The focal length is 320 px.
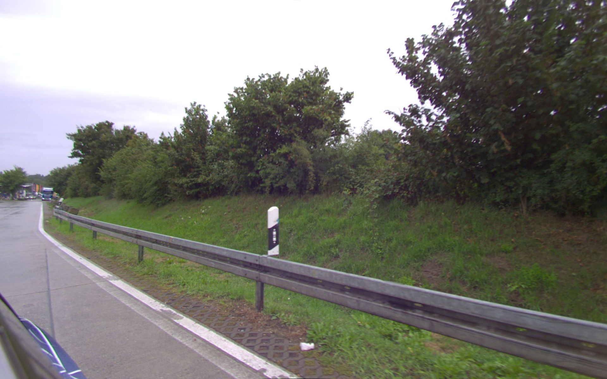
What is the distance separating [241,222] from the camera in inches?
382

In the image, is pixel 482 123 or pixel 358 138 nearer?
pixel 482 123

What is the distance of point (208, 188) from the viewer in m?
13.8

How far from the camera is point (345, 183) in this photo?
29.3 ft

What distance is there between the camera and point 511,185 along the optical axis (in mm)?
5927

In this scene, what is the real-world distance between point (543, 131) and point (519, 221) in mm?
1490

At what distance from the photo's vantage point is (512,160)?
18.4ft

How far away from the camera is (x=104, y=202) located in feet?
101

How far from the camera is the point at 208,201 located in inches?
513

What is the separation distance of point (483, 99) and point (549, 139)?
124 cm

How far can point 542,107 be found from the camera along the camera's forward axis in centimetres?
528

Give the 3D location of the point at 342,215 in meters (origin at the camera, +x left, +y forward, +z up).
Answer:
(-1.06, 7.69, -0.63)

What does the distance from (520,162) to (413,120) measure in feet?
6.53

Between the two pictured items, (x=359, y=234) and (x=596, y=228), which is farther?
(x=359, y=234)

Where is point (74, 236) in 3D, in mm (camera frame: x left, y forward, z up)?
(7785, 10924, -1609)

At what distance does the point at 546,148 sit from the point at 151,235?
11878 millimetres

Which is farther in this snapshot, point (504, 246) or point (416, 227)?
point (416, 227)

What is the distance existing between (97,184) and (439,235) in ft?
129

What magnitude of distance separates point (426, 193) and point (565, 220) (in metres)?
2.50

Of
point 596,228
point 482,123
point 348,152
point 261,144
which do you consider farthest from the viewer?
point 261,144

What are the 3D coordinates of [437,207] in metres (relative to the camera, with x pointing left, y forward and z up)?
(-2.87, 6.52, -0.39)

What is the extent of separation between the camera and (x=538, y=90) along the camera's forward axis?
5495mm

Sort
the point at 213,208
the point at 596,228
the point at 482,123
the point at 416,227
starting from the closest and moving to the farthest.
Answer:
the point at 596,228 → the point at 416,227 → the point at 482,123 → the point at 213,208
